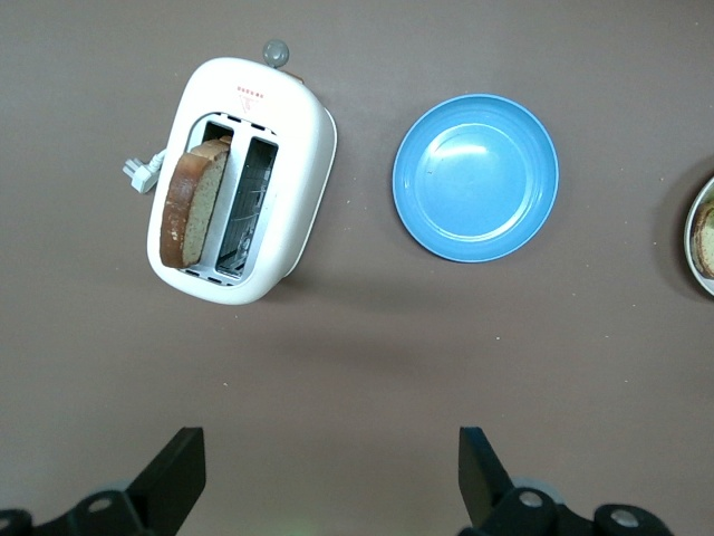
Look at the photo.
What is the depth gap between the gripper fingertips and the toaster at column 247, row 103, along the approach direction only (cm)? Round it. 23 centimeters ahead.
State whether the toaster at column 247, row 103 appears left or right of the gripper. Should be left.
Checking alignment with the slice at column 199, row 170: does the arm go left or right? Should be left.
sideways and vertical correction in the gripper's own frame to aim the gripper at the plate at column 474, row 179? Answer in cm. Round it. The alignment correction needed for the plate at column 474, row 179 in gripper coordinates is 15 centimeters to the right and 14 centimeters up.
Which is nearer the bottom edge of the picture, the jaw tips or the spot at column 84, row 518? The spot at column 84, row 518 is nearer the bottom of the picture than the jaw tips.
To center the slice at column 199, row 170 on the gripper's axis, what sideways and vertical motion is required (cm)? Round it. To line the gripper up with the slice at column 199, row 170 in its own frame, it should move 11 centimeters to the left and 13 centimeters up.
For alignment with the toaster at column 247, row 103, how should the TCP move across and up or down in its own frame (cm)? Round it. Go 9 centimeters to the left and 19 centimeters up.
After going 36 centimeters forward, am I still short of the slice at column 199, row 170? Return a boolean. false
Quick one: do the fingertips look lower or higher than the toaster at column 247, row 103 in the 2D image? In the 2D image, the fingertips appear lower than the toaster at column 247, row 103.
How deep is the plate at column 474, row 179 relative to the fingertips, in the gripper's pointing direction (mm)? 383 millimeters.
